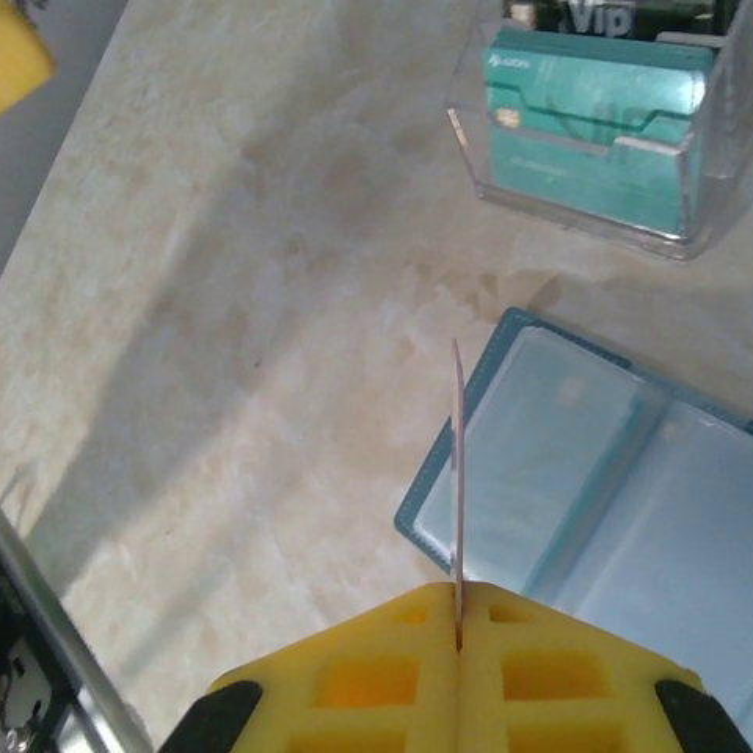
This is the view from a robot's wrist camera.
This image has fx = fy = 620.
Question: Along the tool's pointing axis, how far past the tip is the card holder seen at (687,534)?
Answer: Roughly 8.4 cm

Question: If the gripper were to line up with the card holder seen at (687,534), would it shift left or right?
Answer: Right

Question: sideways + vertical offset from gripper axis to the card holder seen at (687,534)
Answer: 7.4 cm right, 5.4 cm down

